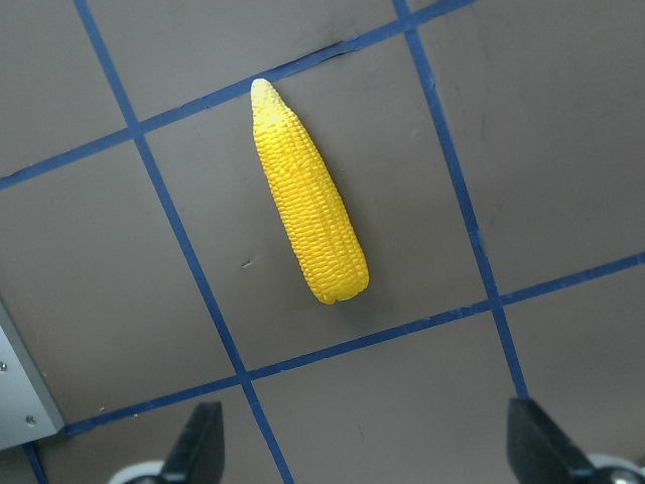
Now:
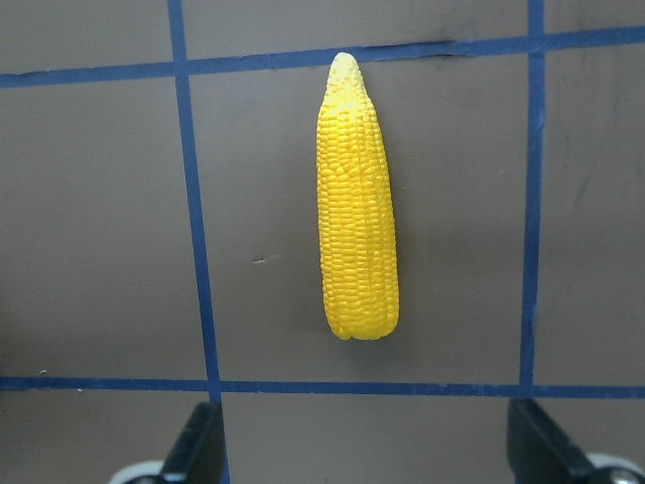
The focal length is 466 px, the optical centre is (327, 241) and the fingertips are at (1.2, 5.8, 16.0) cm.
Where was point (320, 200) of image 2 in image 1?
[276, 199]
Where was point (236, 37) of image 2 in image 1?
[171, 92]
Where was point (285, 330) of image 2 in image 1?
[284, 313]
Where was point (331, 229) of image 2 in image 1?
[291, 220]
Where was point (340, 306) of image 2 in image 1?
[317, 277]
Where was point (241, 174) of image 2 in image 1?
[209, 199]
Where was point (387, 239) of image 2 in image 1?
[338, 214]
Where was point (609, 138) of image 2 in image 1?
[491, 79]
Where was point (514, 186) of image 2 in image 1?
[429, 140]
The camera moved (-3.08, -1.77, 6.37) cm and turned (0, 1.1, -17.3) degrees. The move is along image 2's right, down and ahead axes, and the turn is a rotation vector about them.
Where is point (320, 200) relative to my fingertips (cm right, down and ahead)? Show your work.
Match in image 1: (276, 199)
Lens distortion: small
With the camera's turn undone = (276, 199) rotated by (0, -1.1, 17.3) degrees = (282, 184)
Shift in x = 282 - 320 = -38 px
Pixels from centre = 282 - 327 = -45 px
Depth = (focal length * move right - pixels from centre * move ahead) / shift = (466 * (-3.08) - (-45) * 6.37) / (-38) = (-1435.28 - (-286.65)) / (-38) = -1148.63 / (-38) = 30.2 cm
Right of the camera = (x - centre x) * depth / focal length = (320 - 327) * 30.2 / 466 = -0.5 cm
Down from the camera = (y - centre y) * depth / focal length = (200 - 241) * 30.2 / 466 = -2.7 cm
From the fingertips = (right, down, depth) - fingertips = (-0.5, -2.7, 30.2) - (1.2, 5.8, 16.0) = (-1.7, -8.5, 14.2) cm
Between the fingers? no
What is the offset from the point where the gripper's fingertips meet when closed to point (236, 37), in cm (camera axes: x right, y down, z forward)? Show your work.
Match in image 1: (171, 92)
Lens distortion: small
With the camera's turn undone = (171, 92) rotated by (0, -1.1, 17.3) degrees = (213, 50)
Shift in x = 213 - 236 = -23 px
Pixels from centre = 213 - 327 = -114 px
Depth = (focal length * move right - pixels from centre * move ahead) / shift = (466 * (-3.08) - (-114) * 6.37) / (-23) = (-1435.28 - (-726.18)) / (-23) = -709.1 / (-23) = 30.8 cm
Right of the camera = (x - centre x) * depth / focal length = (236 - 327) * 30.8 / 466 = -6.0 cm
Down from the camera = (y - centre y) * depth / focal length = (37 - 241) * 30.8 / 466 = -13.5 cm
From the fingertips = (right, down, depth) - fingertips = (-6.0, -13.5, 30.8) - (1.2, 5.8, 16.0) = (-7.2, -19.3, 14.8) cm
Between the fingers? no
